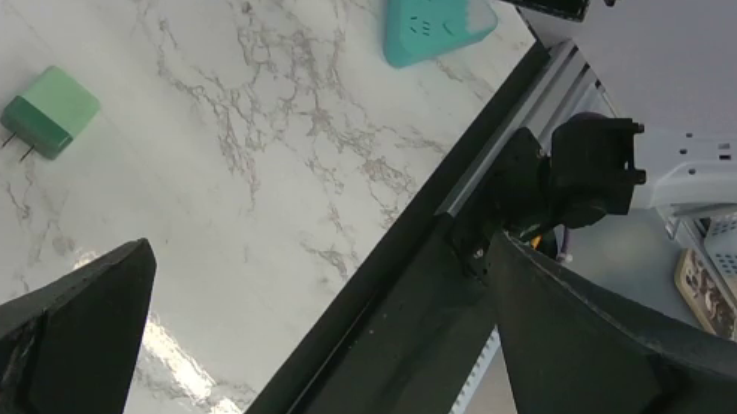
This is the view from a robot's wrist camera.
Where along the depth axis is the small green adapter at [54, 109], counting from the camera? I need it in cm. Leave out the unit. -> 35.8
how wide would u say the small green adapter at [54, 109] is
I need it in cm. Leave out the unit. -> 4.8
